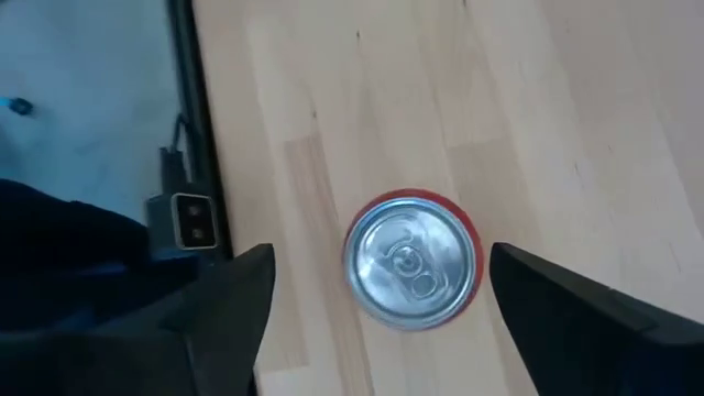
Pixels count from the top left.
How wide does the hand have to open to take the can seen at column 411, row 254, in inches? 2 inches
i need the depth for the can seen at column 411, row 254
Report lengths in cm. 15 centimetres
